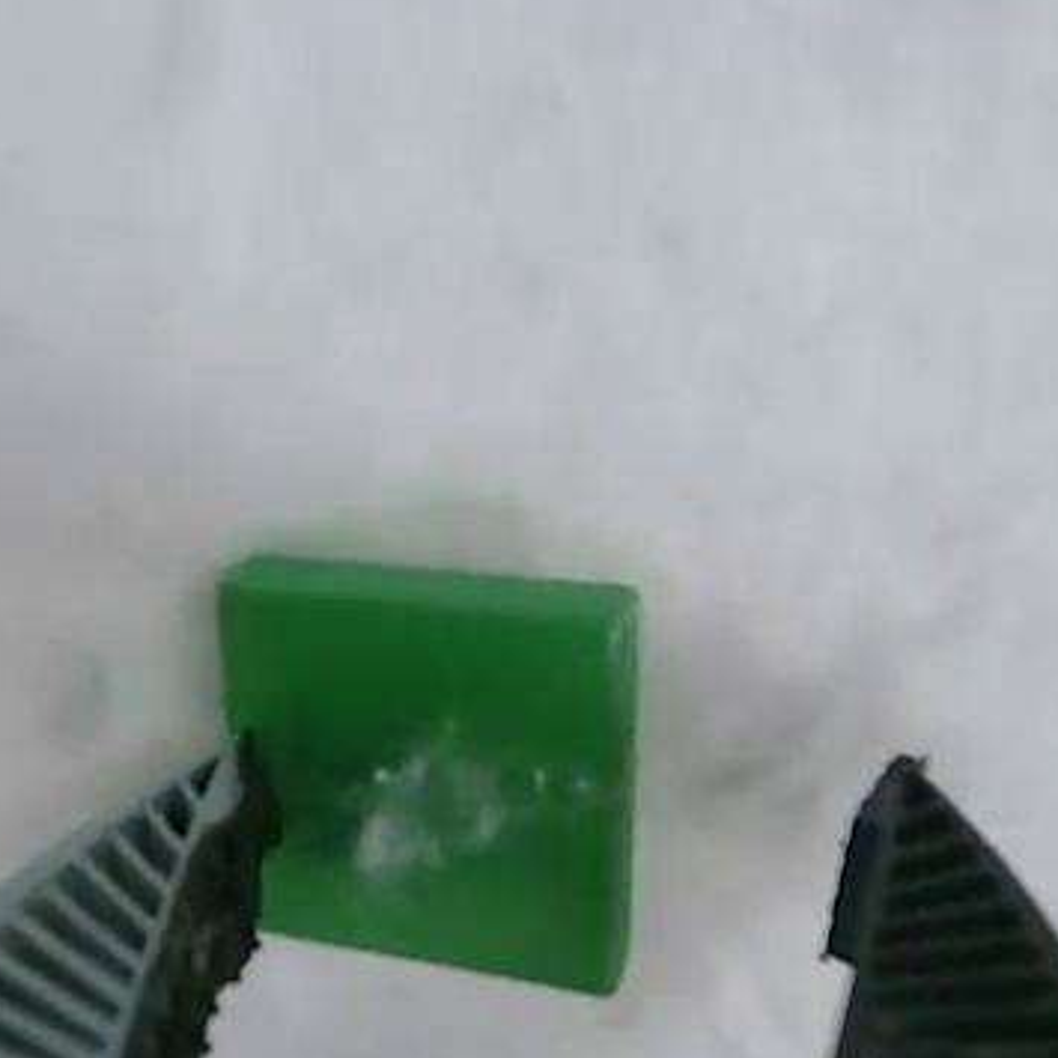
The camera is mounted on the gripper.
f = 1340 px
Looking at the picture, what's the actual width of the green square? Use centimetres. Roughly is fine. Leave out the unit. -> 3
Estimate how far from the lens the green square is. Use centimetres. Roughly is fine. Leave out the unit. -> 12
